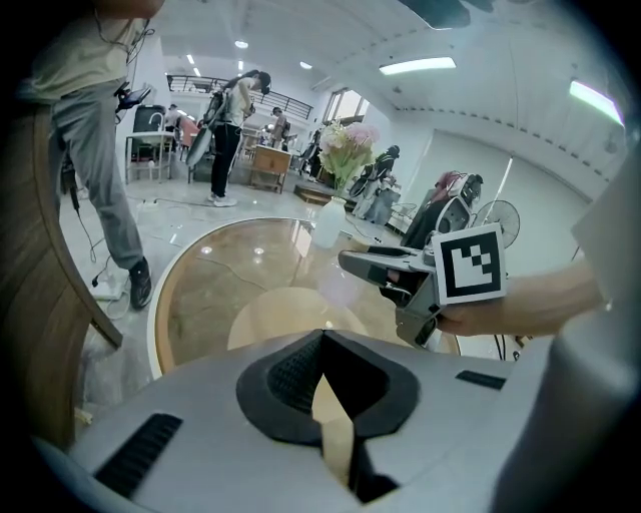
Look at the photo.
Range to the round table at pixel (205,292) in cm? The round table at pixel (205,292) sits about 20.3 centimeters away.
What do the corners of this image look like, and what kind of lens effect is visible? The corners are dark and the view is curved, like a wide-angle fisheye lens.
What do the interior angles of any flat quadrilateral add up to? They add up to 360 degrees.
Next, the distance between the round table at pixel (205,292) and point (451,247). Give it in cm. They're about 32.1 centimeters apart.
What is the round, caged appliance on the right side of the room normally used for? It is a fan, used to move air and keep people cool.
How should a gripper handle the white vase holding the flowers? Grip it gently and keep it upright.
